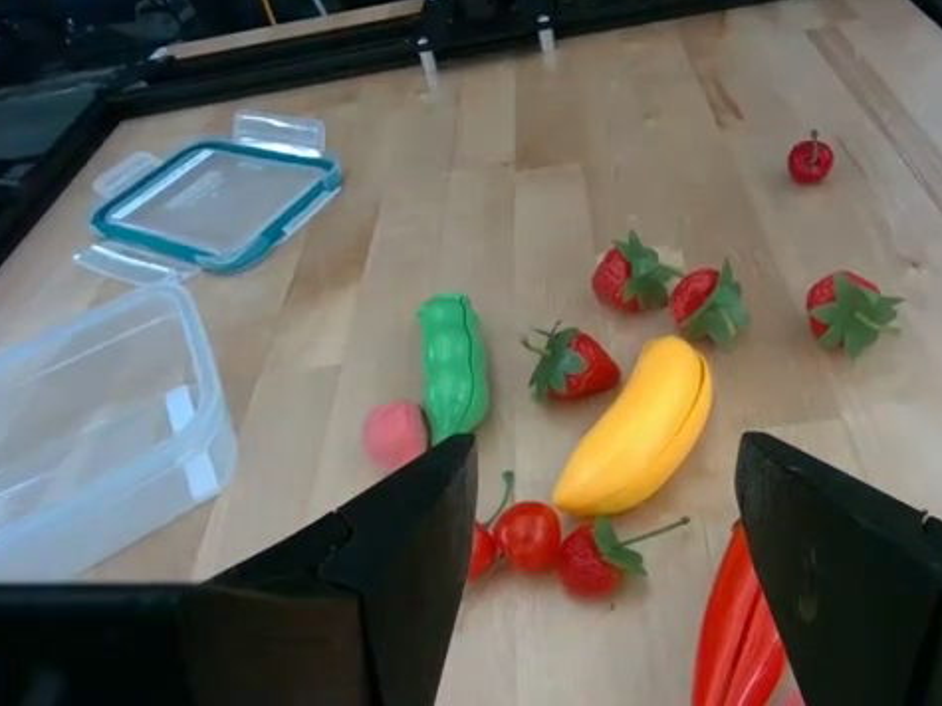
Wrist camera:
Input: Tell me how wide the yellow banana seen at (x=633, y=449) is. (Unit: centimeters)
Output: approx. 3.4 cm
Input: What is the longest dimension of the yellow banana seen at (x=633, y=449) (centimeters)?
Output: approx. 8.1 cm
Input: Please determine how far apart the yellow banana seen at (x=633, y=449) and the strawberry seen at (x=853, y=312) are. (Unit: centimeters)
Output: approx. 11.8 cm
